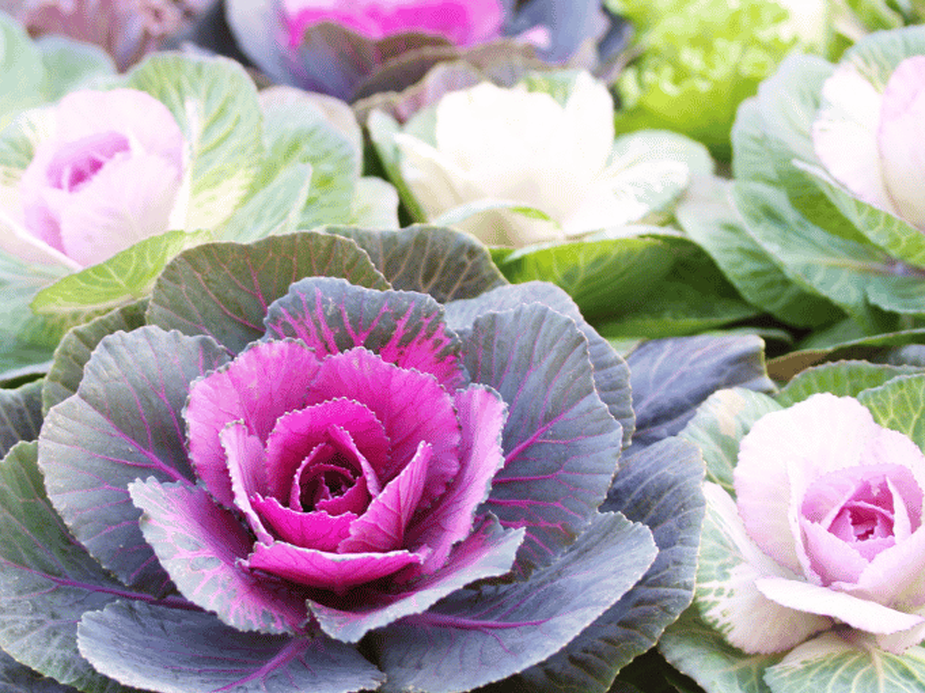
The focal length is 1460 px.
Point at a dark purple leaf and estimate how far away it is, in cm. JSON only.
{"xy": [220, 661], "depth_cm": 49.4}
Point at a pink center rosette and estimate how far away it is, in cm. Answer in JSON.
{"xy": [93, 182], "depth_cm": 63.5}
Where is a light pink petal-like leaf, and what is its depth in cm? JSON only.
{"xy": [427, 586], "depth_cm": 48.2}
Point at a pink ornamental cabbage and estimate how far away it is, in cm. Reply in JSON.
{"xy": [840, 533], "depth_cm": 54.9}
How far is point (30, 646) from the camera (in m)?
0.493
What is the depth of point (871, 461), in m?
0.558
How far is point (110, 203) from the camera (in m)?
0.634
